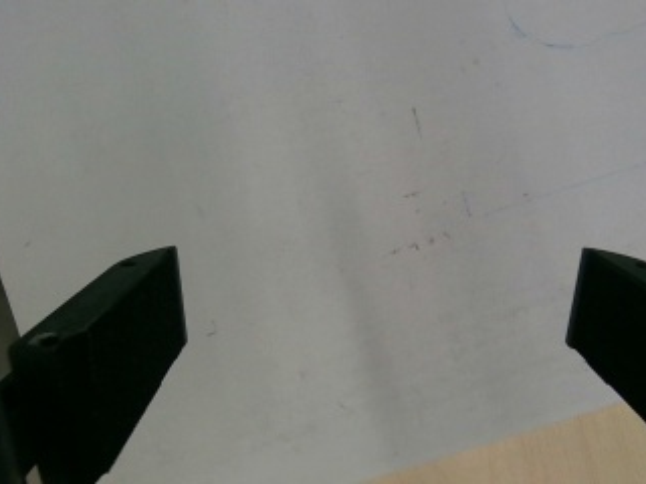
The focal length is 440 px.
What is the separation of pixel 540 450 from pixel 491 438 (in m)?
0.028

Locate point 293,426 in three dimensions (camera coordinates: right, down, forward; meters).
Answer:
(-0.016, 0.099, 0.235)

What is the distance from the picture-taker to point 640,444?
0.233m

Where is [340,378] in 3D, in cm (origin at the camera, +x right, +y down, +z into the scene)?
(0.9, 7.3, 23.4)

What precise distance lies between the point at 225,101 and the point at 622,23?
0.712 ft

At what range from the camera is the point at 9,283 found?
9.31 inches

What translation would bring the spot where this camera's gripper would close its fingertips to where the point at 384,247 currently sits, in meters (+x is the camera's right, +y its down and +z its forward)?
(0.021, -0.004, 0.121)

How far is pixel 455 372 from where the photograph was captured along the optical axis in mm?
233

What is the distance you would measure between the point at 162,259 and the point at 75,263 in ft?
0.582

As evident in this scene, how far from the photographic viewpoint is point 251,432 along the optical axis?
235mm

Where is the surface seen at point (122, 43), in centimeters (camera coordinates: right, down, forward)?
(-10.6, -10.5, 23.4)

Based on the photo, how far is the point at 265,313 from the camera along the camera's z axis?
0.234 m

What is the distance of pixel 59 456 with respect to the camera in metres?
0.064

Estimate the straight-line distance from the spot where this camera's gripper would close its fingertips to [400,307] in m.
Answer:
0.128

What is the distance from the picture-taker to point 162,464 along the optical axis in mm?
236

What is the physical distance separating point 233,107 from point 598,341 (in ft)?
0.657

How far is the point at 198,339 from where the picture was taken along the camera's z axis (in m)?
0.235

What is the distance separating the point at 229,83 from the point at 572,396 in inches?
9.80

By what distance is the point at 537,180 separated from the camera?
231mm

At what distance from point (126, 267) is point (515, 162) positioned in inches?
8.16

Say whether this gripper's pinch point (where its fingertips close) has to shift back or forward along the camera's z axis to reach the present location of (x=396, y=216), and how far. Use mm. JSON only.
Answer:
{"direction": "forward", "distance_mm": 120}

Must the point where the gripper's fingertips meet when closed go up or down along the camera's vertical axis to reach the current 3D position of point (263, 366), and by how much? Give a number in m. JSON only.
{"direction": "down", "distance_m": 0.060}
